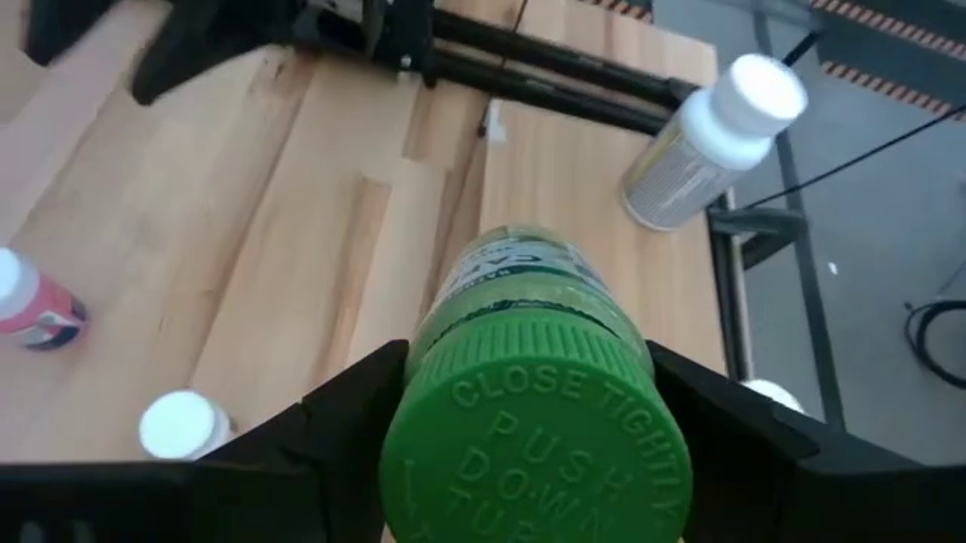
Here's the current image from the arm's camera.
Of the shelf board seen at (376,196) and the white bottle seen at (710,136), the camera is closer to the white bottle.
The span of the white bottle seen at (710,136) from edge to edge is 62 mm.
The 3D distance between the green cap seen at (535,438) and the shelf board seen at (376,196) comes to 364 mm.
